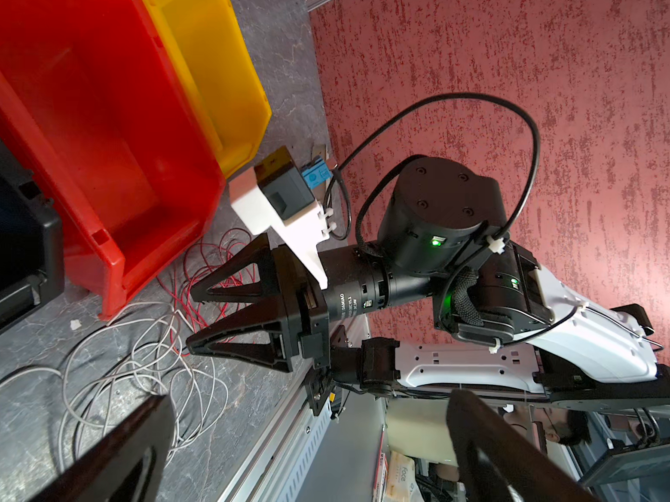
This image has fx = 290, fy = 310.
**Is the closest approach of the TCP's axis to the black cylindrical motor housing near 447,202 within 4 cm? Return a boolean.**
false

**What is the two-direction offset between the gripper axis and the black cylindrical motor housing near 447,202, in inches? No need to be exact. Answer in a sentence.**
It's 4 in right and 1 in up in the gripper's frame.

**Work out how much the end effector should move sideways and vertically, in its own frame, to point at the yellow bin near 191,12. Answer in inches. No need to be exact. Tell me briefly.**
You'd move 5 in left and 6 in up.

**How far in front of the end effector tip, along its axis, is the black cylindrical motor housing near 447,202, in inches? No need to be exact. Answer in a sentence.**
The forward distance from the fingertips along the gripper's axis to the black cylindrical motor housing near 447,202 is 5 in.

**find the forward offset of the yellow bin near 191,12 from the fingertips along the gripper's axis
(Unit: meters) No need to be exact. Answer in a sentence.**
Counting only the direction the gripper points, the yellow bin near 191,12 is ahead of the jaw tips by 0.30 m.

